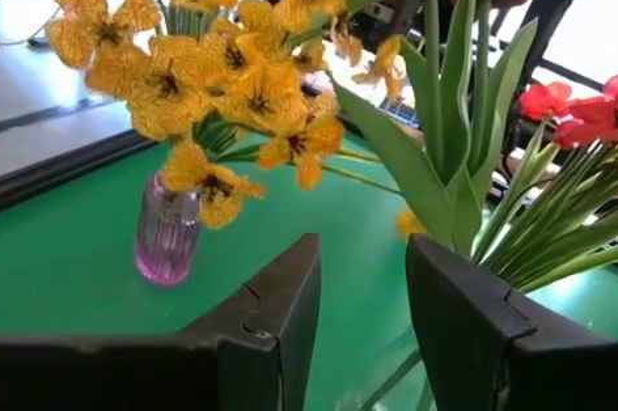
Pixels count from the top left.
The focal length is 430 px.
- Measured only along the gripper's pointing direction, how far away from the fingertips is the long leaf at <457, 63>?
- Approximately 0.073 m
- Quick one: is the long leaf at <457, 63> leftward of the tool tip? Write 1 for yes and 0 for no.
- 0
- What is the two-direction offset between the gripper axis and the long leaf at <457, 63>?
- Right 0.040 m, up 0.042 m
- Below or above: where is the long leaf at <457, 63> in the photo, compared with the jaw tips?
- Above
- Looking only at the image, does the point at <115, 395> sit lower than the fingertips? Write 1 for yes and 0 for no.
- 1
